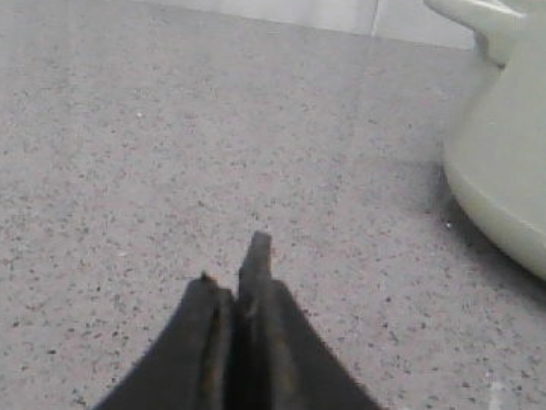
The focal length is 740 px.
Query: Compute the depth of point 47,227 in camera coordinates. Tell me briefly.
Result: The distance between the lens and point 47,227 is 344 mm.
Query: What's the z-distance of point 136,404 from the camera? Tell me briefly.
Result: Judging by eye, point 136,404 is 81 mm from the camera.
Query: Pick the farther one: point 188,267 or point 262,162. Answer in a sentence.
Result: From the camera's viewpoint, the farther of point 188,267 and point 262,162 is point 262,162.
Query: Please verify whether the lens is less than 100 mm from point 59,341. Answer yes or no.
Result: No
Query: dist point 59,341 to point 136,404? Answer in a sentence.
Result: Measured in 3D, the distance from point 59,341 to point 136,404 is 206 mm.
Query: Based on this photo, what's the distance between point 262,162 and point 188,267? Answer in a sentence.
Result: The vector from point 262,162 to point 188,267 has a length of 129 mm.
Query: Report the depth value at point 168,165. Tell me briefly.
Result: From the lens, point 168,165 is about 422 mm away.
